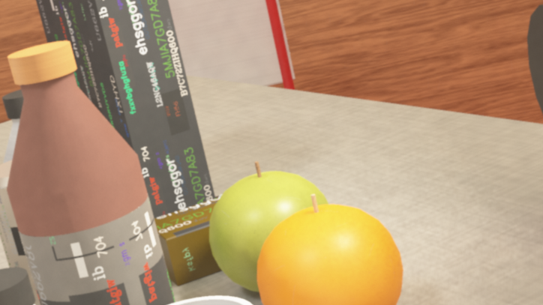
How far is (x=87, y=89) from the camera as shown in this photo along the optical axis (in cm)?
87.7

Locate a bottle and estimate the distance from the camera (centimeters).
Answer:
(81, 207), 50.7 centimeters

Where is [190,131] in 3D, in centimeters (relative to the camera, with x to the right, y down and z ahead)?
(-6.2, -1.6, 84.4)

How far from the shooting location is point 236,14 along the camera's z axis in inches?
112.66

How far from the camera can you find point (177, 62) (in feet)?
2.725

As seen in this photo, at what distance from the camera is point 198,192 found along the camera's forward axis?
2.803 feet

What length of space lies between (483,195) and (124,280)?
0.358 meters

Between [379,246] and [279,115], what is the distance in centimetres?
58.4

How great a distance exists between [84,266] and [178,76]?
338 millimetres

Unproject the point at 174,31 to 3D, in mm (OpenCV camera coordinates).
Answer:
(-73, -91, 826)

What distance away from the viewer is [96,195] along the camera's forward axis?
1.670ft

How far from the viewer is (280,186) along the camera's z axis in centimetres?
68.3

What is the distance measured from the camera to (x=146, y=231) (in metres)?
0.532

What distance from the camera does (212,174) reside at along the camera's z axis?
39.56 inches
